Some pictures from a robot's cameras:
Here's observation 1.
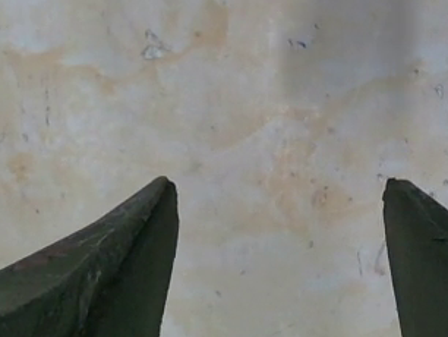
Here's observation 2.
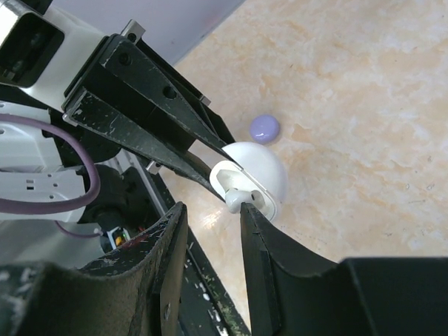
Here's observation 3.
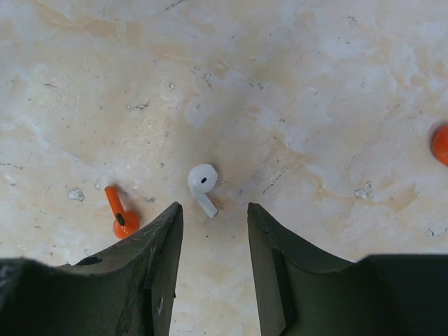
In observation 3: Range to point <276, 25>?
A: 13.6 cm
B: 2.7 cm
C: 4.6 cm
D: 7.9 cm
A: 13.6 cm

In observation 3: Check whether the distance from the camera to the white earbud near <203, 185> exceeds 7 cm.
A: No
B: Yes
B: Yes

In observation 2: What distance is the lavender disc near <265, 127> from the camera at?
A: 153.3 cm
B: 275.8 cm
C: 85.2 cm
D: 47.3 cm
D: 47.3 cm

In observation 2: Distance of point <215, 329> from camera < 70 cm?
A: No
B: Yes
B: Yes

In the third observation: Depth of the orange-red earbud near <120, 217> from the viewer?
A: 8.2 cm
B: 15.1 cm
B: 15.1 cm

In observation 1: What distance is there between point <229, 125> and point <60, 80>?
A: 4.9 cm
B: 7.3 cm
B: 7.3 cm

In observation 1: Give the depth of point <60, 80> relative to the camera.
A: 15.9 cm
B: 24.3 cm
B: 24.3 cm

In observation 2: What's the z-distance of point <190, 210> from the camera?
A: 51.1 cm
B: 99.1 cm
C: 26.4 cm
A: 51.1 cm

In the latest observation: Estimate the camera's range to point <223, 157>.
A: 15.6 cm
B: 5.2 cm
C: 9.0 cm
A: 15.6 cm

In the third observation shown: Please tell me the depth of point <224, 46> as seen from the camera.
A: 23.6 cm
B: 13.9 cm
B: 13.9 cm

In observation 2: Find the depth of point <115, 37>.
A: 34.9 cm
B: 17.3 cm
B: 17.3 cm

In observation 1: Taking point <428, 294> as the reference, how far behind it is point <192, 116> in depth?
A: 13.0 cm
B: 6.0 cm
A: 13.0 cm

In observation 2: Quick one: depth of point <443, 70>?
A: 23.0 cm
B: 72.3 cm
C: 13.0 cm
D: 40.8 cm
D: 40.8 cm

